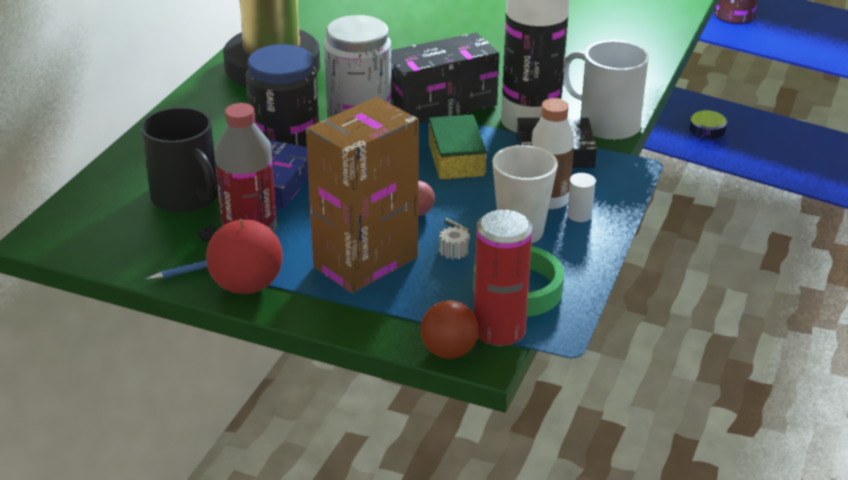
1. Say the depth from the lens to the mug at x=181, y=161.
Seen from the camera, the mug at x=181, y=161 lies at a depth of 1.47 m.
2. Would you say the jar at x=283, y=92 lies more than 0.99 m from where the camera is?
yes
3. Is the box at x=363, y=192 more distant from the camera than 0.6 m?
yes
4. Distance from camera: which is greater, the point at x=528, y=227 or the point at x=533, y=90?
In this photo, of the point at x=528, y=227 and the point at x=533, y=90, the more distant one is the point at x=533, y=90.
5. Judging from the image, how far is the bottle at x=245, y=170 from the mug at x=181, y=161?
Measured point to point, the bottle at x=245, y=170 and the mug at x=181, y=161 are 0.11 m apart.
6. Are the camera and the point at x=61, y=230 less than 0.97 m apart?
no
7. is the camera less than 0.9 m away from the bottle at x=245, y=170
no
